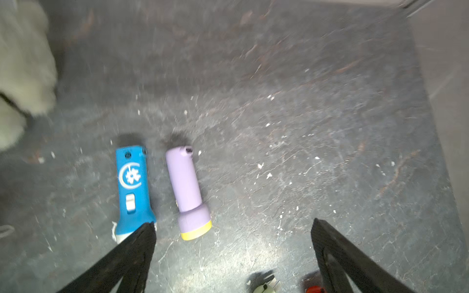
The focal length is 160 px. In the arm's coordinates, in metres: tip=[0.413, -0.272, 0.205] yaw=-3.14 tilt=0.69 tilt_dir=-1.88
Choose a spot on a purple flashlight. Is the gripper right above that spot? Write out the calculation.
Purple flashlight: at (194, 220)
Going straight down, the gripper lands at: (206, 193)
Error right in the picture ≈ -0.020 m
Error up in the picture ≈ -0.029 m
Picture right, in the arm's axes = (cos(yaw), sin(yaw)) = (cos(-3.14), sin(-3.14)) = (-1.000, -0.002)
Picture up, in the arm's axes = (-sin(yaw), cos(yaw)) = (0.002, -1.000)
Move = error right * picture right + error up * picture up = -0.020 * (-1.000, -0.002) + (-0.029) * (0.002, -1.000) = (0.020, 0.029) m
Goal = tip + move = (0.413, -0.272) + (0.020, 0.029) = (0.433, -0.243) m
Length of the move = sqrt(0.020^2 + 0.029^2) = 0.035 m
Lined up (within 0.02 m)? 0.035 >= 0.02, so no
